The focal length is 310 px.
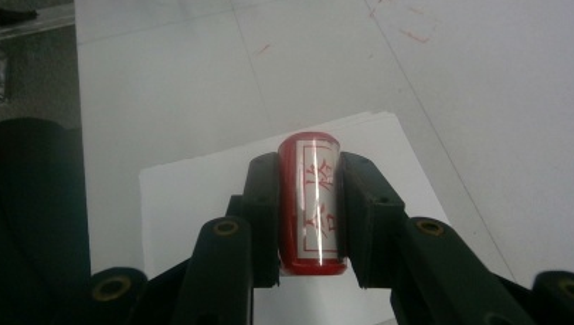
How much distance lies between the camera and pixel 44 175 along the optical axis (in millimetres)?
253

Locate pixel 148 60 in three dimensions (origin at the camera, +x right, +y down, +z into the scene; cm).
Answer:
(-8.8, -6.5, 19.4)

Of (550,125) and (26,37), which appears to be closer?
(550,125)

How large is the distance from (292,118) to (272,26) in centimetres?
7.2

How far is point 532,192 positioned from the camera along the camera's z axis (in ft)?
0.553

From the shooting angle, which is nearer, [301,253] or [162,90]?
[301,253]

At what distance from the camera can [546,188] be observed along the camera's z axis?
0.170 meters

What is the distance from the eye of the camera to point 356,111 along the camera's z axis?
18.5 centimetres

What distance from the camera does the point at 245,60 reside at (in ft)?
0.644

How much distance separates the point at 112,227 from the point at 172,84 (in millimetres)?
90

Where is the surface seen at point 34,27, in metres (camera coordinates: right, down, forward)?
(-0.878, -0.469, 1.047)

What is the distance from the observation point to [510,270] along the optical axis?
15.4 cm

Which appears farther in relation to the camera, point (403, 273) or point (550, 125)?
point (550, 125)

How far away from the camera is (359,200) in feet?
0.262

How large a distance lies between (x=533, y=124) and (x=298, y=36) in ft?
0.503

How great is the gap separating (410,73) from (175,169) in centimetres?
15.5

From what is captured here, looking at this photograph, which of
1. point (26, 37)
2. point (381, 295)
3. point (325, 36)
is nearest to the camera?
point (381, 295)

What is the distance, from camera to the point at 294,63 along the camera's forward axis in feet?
0.645

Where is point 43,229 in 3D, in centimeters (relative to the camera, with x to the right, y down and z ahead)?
(-18.8, 5.1, 23.2)

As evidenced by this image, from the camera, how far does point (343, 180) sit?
0.094 metres

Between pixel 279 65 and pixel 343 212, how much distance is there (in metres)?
0.132

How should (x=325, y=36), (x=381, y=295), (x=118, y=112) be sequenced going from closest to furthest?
(x=381, y=295)
(x=118, y=112)
(x=325, y=36)

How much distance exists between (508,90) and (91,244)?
25.5 cm
